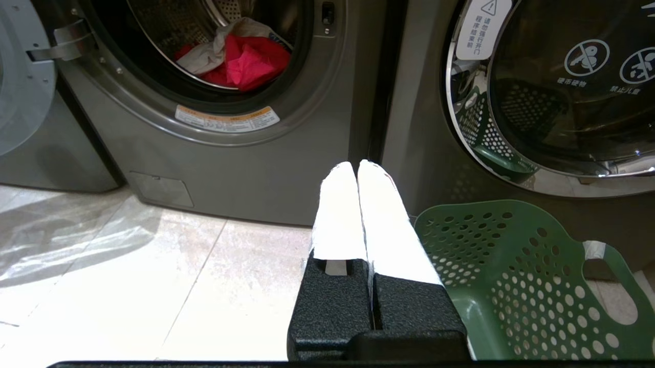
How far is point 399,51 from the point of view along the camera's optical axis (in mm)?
554

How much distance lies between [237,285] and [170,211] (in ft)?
1.12

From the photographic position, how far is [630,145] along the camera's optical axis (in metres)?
0.57

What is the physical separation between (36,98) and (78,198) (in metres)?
0.48

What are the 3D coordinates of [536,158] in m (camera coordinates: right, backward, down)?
(0.379, -0.597, -0.048)

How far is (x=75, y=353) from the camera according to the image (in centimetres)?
71.8

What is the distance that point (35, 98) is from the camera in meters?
0.64

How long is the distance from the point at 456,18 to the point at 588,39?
183mm

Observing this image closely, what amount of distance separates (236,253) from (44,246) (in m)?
0.53

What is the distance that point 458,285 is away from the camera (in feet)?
2.64

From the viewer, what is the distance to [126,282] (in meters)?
0.83

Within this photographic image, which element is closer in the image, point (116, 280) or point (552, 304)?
point (552, 304)

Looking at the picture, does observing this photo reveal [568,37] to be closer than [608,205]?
Yes

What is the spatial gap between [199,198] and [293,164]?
12.87 inches

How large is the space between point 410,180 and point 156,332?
670 millimetres

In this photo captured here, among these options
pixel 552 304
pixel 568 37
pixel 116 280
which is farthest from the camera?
pixel 116 280

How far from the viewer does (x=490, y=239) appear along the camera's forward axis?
2.248ft

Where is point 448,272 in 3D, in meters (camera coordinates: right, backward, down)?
(0.280, -0.765, 0.204)

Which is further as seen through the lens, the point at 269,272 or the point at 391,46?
the point at 269,272

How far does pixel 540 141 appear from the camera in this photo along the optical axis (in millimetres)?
586

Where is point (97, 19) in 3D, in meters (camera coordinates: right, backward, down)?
(-0.444, -0.633, -0.319)

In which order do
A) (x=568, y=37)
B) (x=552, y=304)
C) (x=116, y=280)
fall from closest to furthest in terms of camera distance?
(x=568, y=37) → (x=552, y=304) → (x=116, y=280)

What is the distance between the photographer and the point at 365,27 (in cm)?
53.9
